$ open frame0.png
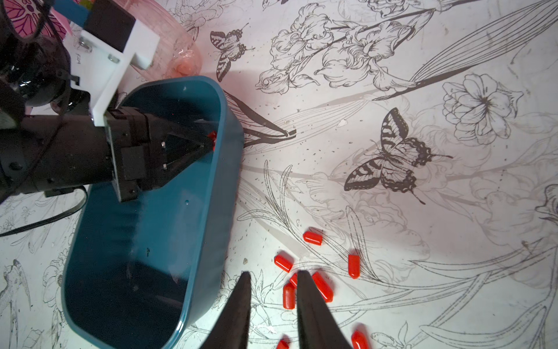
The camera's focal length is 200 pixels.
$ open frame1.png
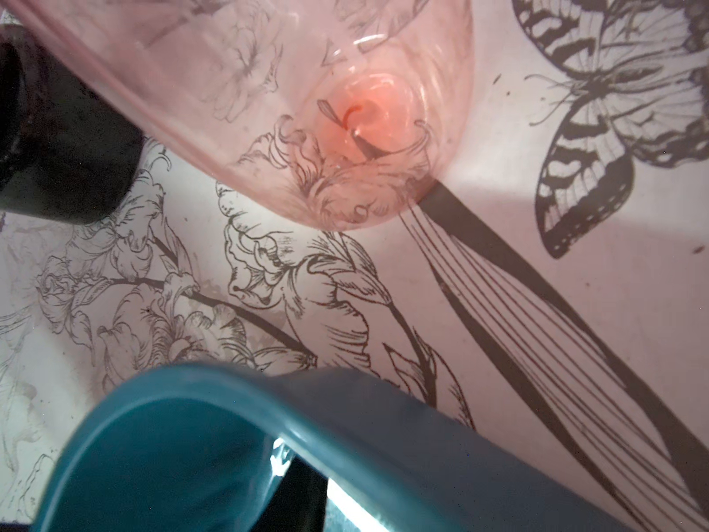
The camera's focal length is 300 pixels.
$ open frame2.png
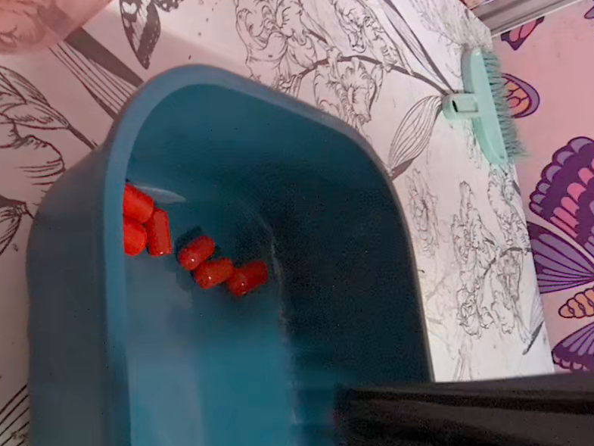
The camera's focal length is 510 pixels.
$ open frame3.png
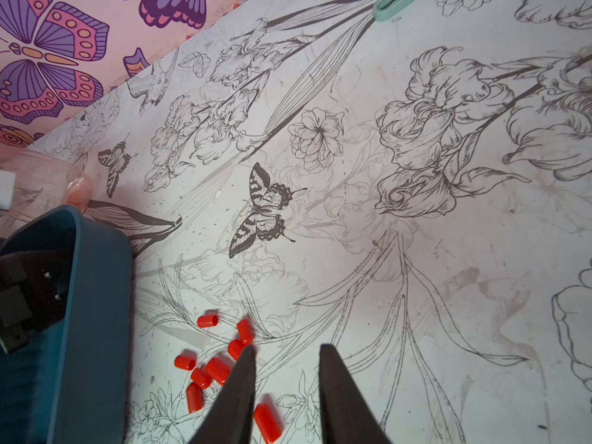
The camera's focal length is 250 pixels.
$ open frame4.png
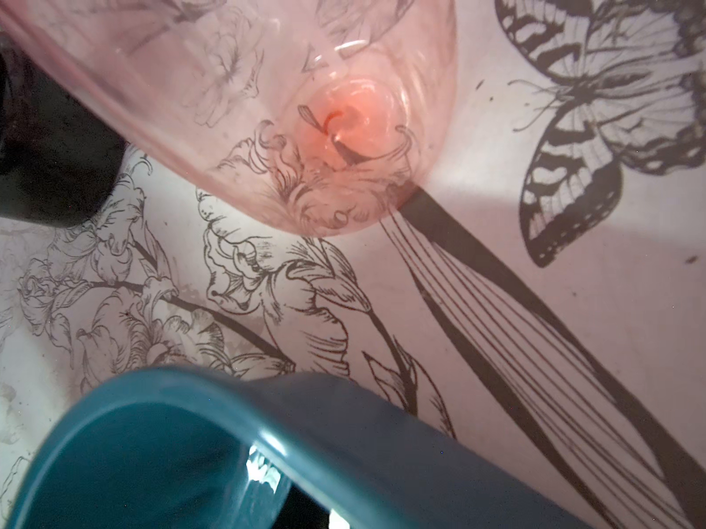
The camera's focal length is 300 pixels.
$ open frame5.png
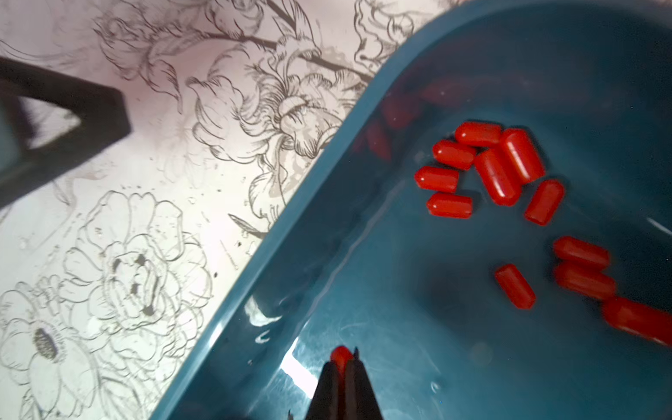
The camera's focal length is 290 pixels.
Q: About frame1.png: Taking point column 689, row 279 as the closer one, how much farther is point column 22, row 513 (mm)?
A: 118 millimetres.
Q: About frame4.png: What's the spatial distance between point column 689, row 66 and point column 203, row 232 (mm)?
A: 179 millimetres.
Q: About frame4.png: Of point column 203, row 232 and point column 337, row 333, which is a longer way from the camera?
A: Point column 203, row 232.
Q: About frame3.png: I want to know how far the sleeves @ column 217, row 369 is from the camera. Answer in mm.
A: 199 millimetres.
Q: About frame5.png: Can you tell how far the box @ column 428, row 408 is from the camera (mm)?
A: 133 millimetres.
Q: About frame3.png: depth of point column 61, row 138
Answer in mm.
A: 435 millimetres.
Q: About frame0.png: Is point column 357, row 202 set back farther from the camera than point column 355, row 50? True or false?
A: False.
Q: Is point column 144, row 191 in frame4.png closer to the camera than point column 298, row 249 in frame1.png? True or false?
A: False.
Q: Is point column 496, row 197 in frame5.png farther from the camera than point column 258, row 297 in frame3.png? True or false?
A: False.
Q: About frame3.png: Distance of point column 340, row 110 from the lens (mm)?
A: 232 millimetres.
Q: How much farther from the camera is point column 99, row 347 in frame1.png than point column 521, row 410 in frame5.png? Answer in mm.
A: 57 millimetres.
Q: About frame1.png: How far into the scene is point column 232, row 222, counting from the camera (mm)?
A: 148 millimetres.
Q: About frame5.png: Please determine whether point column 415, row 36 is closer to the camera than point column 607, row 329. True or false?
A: True.
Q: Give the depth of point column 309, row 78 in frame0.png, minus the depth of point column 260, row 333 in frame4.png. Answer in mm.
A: 115 millimetres.
